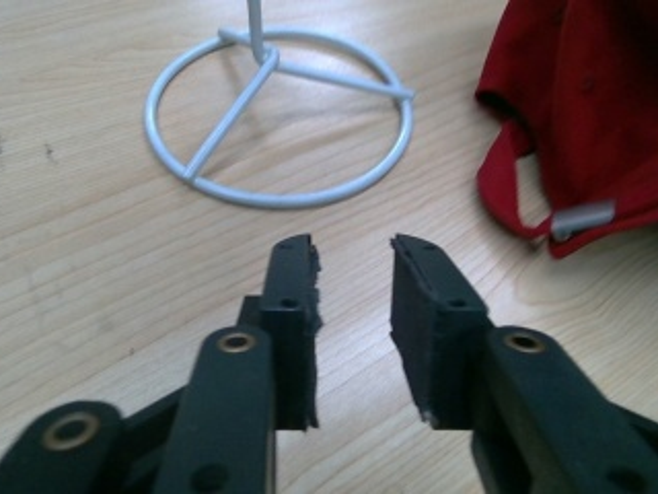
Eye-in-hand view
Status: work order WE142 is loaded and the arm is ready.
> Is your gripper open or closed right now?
My gripper is open, with a clear gap between the two fingers.
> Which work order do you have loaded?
The loaded work order is WE142.
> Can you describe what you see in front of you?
I see a light wood-grain surface with a red cap on the right and a round, pale wire base with an upright rod towards the top left. My two dark gripper fingers reach in from the bottom of the view.
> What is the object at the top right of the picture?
It is a red cap with an adjustable strap at the back.
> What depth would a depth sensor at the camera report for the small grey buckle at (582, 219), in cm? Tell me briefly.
Looks like 18.6 cm.
